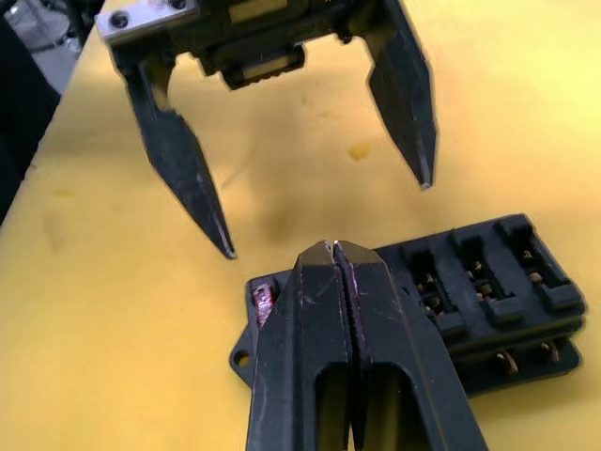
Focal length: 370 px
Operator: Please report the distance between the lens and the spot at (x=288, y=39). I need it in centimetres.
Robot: Looks like 14.0 centimetres.
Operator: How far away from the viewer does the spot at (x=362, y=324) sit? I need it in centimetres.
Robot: It's about 6.4 centimetres away.
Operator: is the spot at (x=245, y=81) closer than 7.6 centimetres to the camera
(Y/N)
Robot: N.
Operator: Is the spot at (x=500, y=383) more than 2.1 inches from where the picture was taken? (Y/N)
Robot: Y.
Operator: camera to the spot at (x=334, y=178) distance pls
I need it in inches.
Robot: Estimated at 6.8 inches.
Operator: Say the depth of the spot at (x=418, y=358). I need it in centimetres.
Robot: The camera is 6.0 centimetres from the spot at (x=418, y=358).
